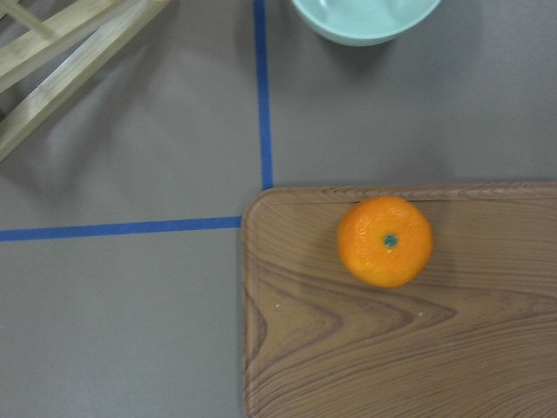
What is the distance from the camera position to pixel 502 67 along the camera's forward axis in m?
0.36

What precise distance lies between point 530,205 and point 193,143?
0.969 feet

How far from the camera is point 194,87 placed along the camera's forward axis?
0.37 m

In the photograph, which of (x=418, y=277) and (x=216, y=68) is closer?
(x=418, y=277)

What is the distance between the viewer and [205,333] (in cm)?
36.0

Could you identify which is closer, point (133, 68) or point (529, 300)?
point (529, 300)

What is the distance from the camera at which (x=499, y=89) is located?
1.172ft

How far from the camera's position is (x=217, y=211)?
36.3 centimetres

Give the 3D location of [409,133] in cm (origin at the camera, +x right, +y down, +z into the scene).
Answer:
(11.6, -6.9, 35.9)

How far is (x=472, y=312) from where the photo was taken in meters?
0.34

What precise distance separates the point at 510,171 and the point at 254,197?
8.90 inches

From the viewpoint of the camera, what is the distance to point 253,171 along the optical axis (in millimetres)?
363

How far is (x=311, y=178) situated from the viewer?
1.184ft

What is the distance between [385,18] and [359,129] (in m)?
0.10

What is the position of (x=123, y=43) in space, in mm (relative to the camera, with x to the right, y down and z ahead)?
(-141, -152, 366)

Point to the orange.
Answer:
(385, 241)

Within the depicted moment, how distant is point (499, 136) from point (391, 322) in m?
0.19

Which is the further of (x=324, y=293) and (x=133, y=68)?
(x=133, y=68)
